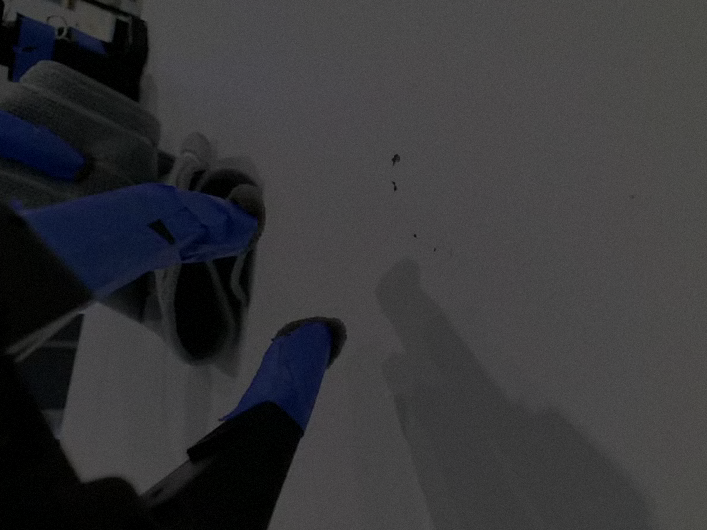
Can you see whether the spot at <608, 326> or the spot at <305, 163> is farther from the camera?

The spot at <305, 163>.

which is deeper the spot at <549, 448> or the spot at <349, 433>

The spot at <349, 433>.

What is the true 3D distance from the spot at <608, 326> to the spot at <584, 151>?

About 37 mm.

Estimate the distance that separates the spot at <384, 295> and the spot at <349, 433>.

About 43 mm.

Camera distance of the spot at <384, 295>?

About 155 mm.

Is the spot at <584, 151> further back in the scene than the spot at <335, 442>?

No.

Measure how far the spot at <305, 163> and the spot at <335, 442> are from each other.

About 103 mm.

